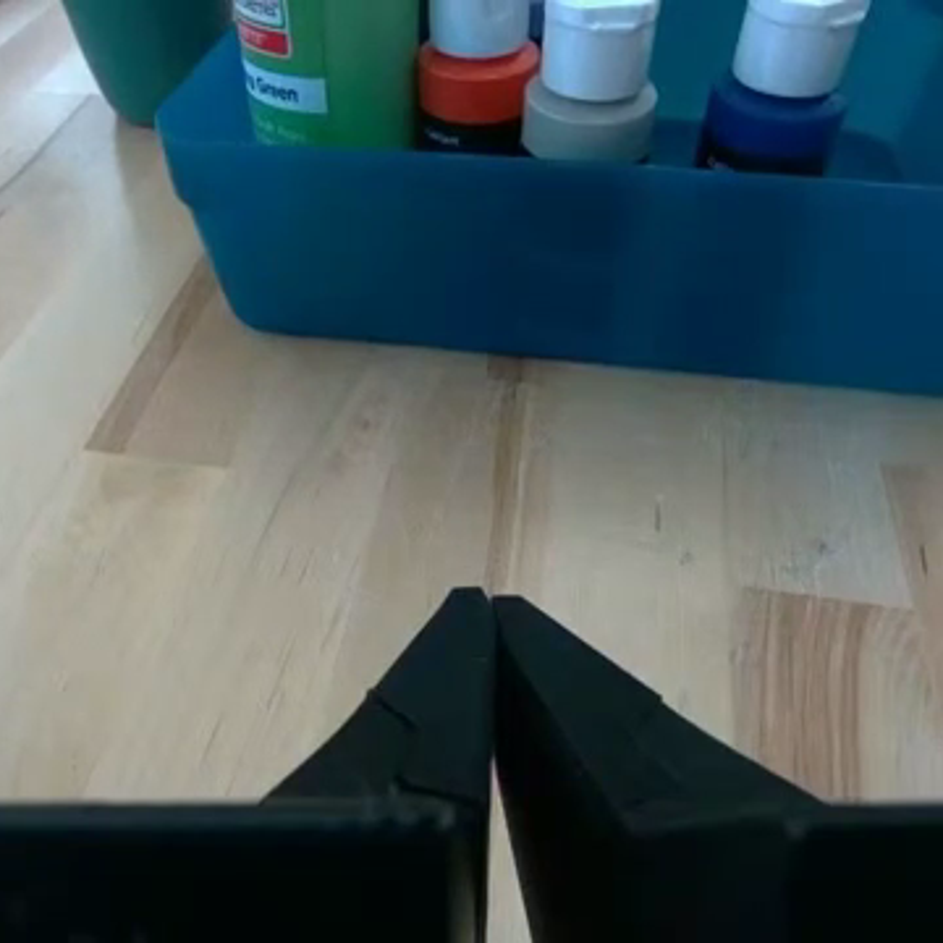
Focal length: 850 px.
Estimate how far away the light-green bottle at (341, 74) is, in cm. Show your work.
Actual size ≈ 4.4 cm
Endpoints: (247, 74), (412, 74)
Size in the image = 412 − 247 = 165 px
Distance from the camera = focal length × actual size / size in the image = 850 × 4.4 / 165 = 22.7 cm
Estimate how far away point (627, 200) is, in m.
0.210
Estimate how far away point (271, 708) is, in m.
0.188
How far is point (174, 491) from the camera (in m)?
0.231
